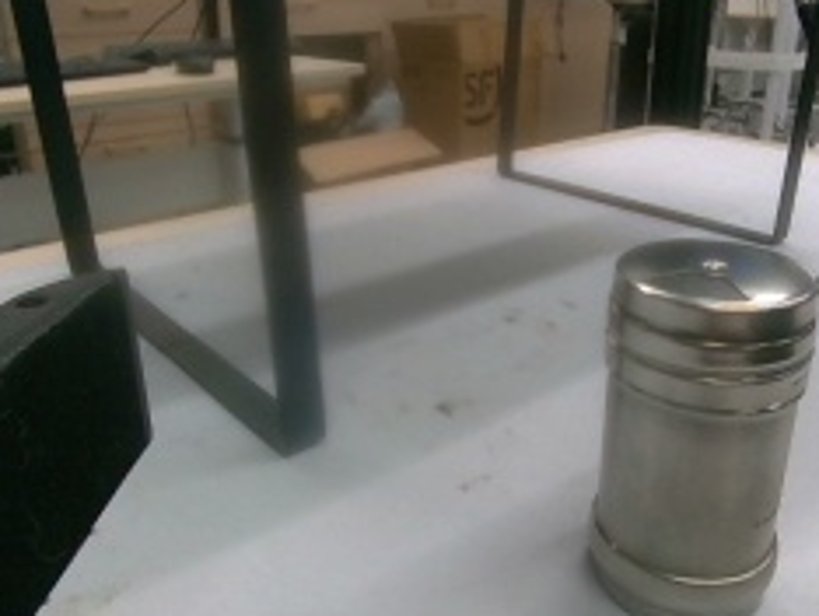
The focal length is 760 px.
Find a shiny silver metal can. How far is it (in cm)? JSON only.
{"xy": [712, 316], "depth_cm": 14.1}
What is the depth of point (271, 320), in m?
0.215
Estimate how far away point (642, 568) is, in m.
0.167
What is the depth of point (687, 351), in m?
0.144
